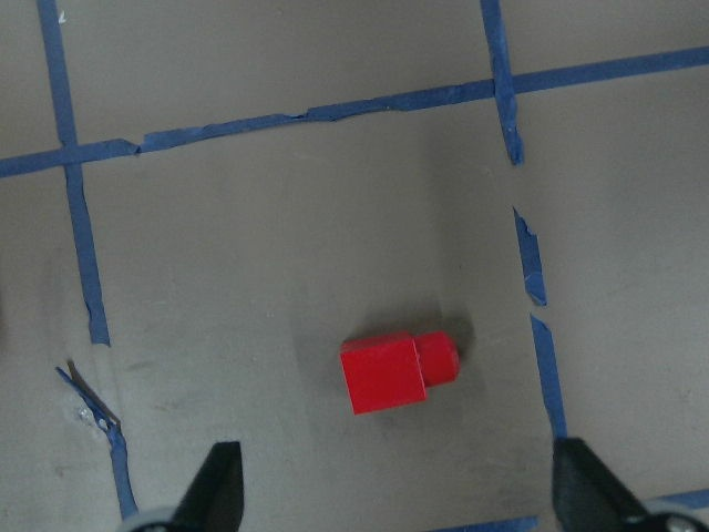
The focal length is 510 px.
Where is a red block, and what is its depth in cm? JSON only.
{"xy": [390, 370], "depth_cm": 24.5}
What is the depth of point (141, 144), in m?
0.274
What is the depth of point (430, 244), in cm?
27.4
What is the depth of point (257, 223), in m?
0.275
